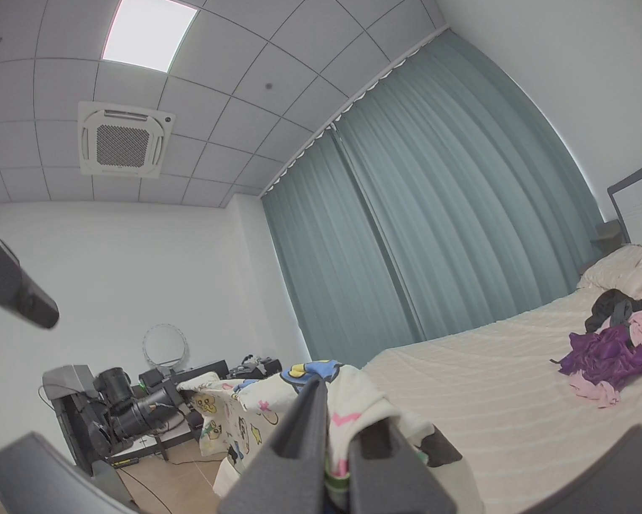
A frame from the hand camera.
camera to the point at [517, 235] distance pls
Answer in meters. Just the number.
1.241

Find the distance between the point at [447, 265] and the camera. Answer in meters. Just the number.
1.617

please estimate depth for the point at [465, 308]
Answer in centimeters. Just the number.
151.0

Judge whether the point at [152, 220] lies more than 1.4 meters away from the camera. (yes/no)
yes

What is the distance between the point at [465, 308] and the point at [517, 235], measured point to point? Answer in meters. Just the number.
0.685

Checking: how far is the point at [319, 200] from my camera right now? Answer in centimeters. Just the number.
255.2

